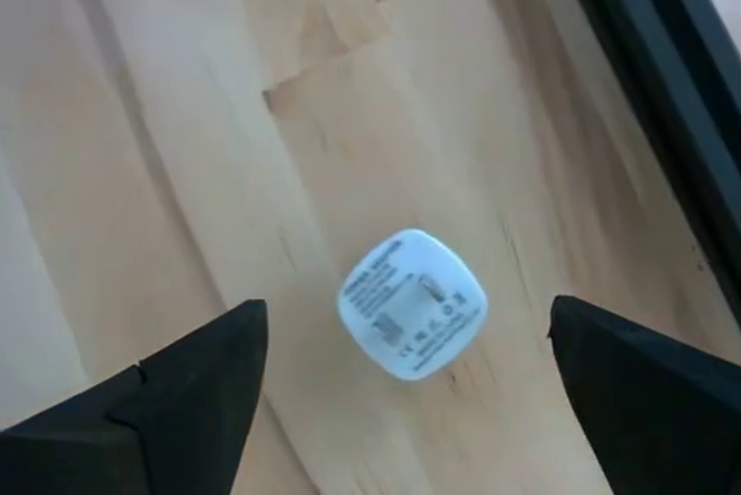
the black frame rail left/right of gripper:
Right.
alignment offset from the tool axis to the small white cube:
2 millimeters left; 2 millimeters up.
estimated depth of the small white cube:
113 millimeters.
